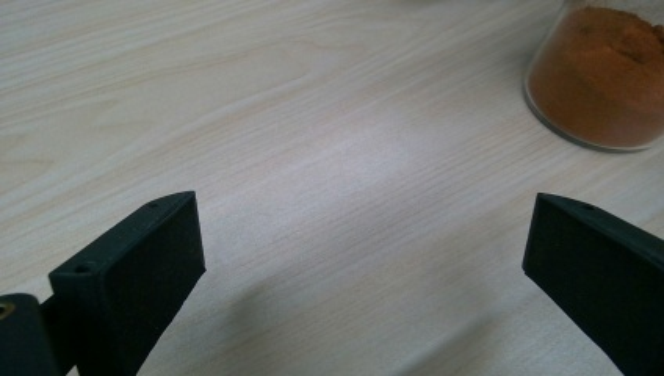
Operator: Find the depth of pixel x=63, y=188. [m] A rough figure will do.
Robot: 0.18 m
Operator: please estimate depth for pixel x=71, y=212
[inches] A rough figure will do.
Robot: 7 in
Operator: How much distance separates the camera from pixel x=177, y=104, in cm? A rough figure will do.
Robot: 22 cm
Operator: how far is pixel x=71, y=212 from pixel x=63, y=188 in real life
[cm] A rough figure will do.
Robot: 2 cm
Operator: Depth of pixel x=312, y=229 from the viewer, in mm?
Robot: 168 mm
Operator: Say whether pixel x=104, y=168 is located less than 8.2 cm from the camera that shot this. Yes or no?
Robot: no
